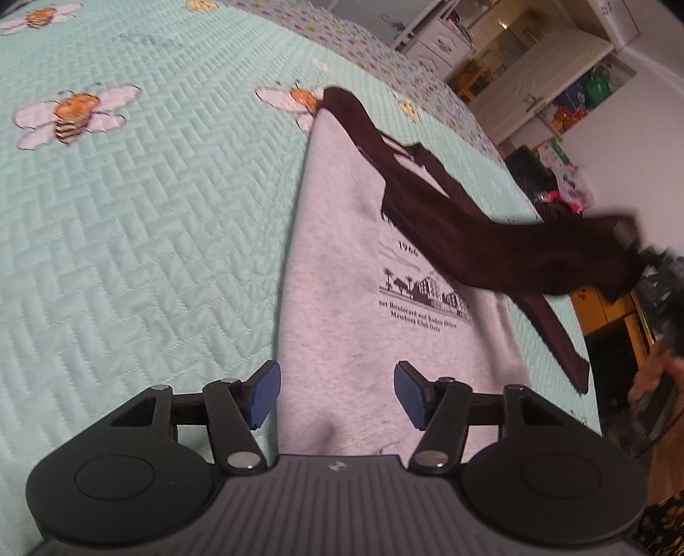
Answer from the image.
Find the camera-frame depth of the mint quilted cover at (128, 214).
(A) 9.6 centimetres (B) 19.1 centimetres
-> (B) 19.1 centimetres
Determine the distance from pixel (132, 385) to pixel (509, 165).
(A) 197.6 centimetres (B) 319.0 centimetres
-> (A) 197.6 centimetres
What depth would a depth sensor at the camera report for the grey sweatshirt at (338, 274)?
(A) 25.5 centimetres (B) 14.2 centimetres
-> (A) 25.5 centimetres
